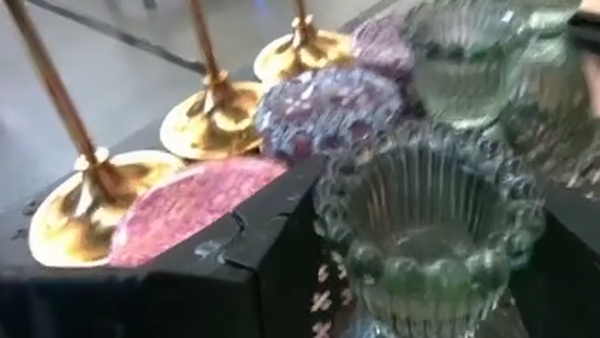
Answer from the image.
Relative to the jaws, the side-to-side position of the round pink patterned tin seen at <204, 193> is 2.5 inches to the left.
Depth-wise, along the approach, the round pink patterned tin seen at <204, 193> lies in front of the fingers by 1.5 inches.
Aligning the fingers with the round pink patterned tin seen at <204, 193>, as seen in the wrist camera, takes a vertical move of 0.9 inches down.
